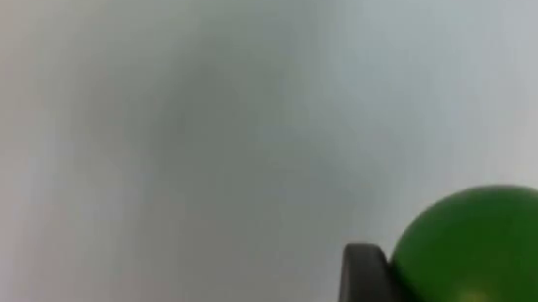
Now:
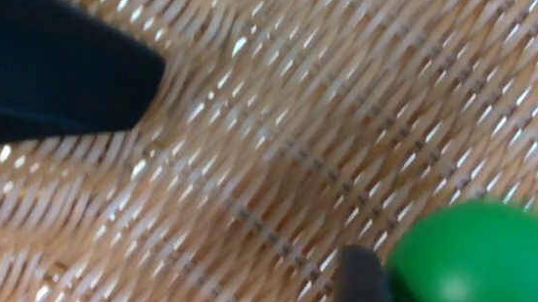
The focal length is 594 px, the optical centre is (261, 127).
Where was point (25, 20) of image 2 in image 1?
out of view
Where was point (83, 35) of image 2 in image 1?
out of view
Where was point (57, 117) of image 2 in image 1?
moved
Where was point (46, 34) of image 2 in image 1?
out of view
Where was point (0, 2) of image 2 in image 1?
out of view
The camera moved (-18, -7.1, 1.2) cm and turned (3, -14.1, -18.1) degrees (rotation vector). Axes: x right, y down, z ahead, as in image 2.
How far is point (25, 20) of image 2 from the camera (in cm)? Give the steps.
In image 1: out of view, so can't triangulate
Depth ≈ 12.5 cm
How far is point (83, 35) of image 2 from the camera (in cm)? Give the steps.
In image 1: out of view, so can't triangulate
Depth ≈ 13.8 cm
